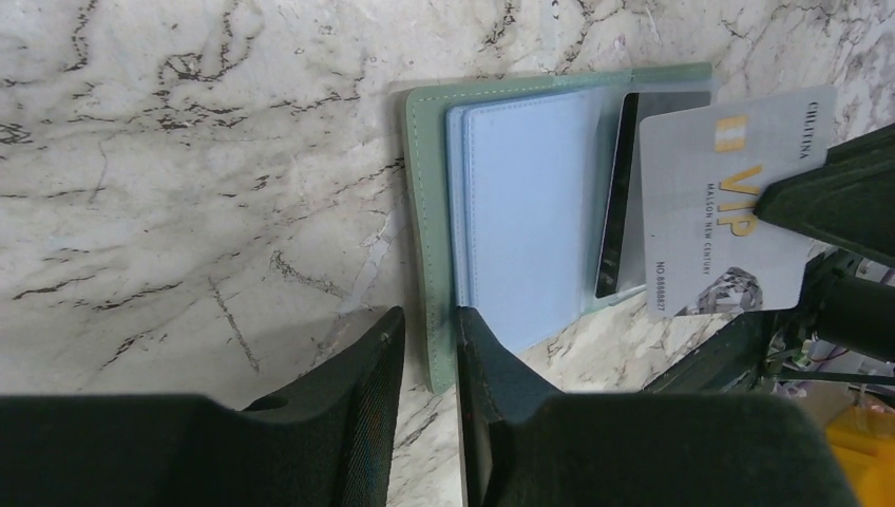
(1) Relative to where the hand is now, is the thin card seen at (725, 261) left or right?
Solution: right
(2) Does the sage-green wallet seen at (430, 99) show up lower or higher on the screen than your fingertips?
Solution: higher
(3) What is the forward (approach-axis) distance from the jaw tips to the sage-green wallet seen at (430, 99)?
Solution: 3.4 centimetres
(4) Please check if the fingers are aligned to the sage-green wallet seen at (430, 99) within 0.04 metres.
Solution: no
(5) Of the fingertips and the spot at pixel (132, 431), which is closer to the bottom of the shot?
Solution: the spot at pixel (132, 431)
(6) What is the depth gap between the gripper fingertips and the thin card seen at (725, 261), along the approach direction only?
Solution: 2.5 centimetres
